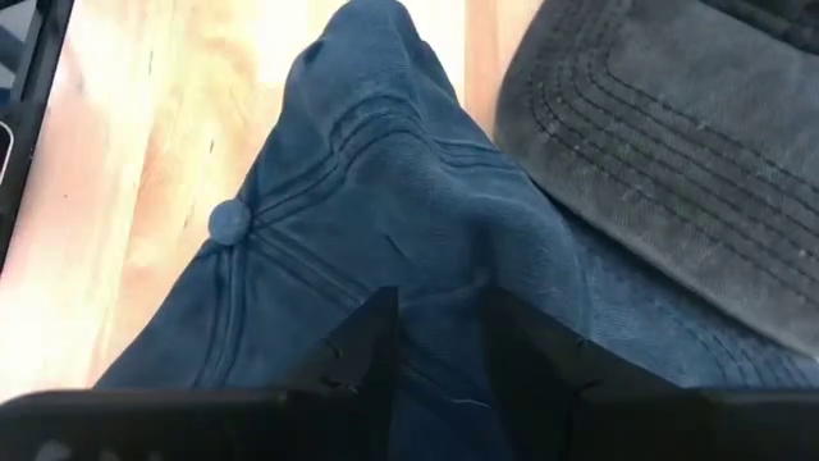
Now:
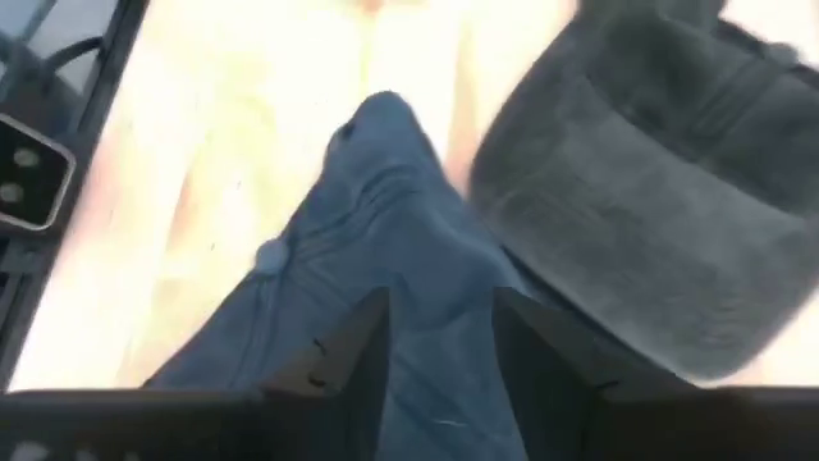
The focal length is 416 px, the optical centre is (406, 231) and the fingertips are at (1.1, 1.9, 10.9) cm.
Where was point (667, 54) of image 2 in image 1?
out of view
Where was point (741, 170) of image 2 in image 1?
out of view
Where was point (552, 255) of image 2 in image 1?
[616, 201]
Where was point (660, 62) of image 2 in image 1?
out of view
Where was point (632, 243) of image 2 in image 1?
[736, 177]
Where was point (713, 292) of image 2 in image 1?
out of view
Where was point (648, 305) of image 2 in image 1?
[763, 265]
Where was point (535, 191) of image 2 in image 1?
[588, 118]
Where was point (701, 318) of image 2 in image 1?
out of view
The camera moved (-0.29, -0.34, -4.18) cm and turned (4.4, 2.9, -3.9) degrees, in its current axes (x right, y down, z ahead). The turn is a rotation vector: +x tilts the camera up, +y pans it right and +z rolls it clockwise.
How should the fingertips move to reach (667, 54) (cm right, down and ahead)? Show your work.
Match in image 1: out of view, so can't triangulate
Estimated depth: about 16.9 cm
Right of the camera: about 10.8 cm
Down from the camera: about -7.3 cm
From the fingertips = (right, down, depth) - fingertips = (10.8, -7.3, 16.9) - (1.1, 1.9, 10.9) = (9.7, -9.2, 6.0) cm
Is that point where the fingertips would close? no
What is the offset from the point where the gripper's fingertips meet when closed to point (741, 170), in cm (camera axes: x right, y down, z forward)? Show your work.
Match in image 1: out of view, so can't triangulate
Estimated depth: about 16.1 cm
Right of the camera: about 13.2 cm
Down from the camera: about -2.4 cm
From the fingertips = (right, down, depth) - fingertips = (13.2, -2.4, 16.1) - (1.1, 1.9, 10.9) = (12.1, -4.3, 5.2) cm
Is that point where the fingertips would close? no
